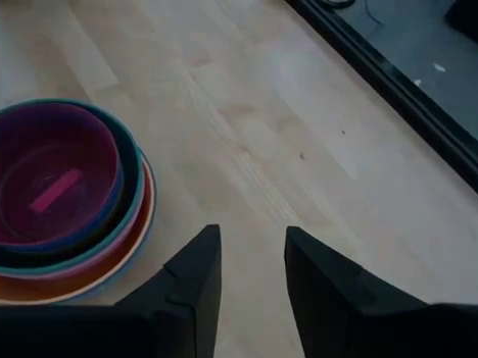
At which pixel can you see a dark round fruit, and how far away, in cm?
not in this picture
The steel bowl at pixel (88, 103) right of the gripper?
not in this picture
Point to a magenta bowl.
(36, 177)
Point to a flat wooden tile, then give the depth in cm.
not in the image
